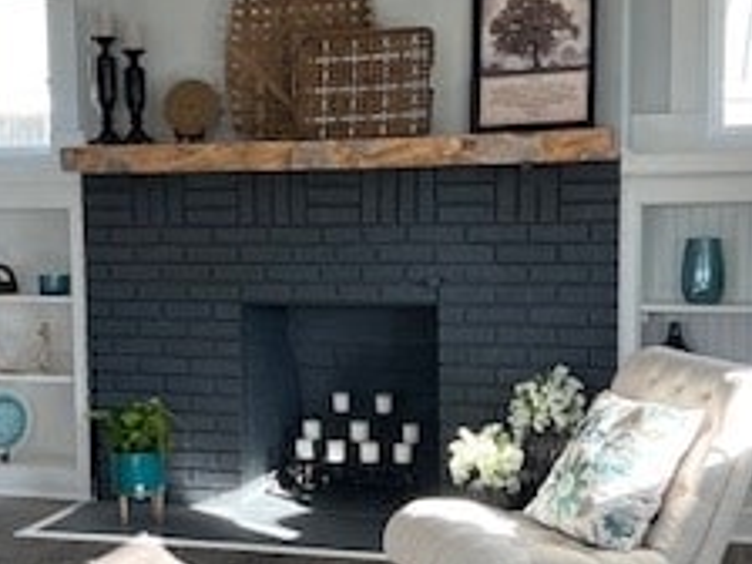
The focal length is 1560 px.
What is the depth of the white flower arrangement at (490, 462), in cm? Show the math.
Edge pixels: (446, 458), (524, 458)
Actual span ≈ 25.0 cm
Span in pixels = 524 − 446 = 78 px
Distance from the camera = focal length × actual span ÷ span in pixels = 1560 × 25.0 ÷ 78 = 500.0 cm
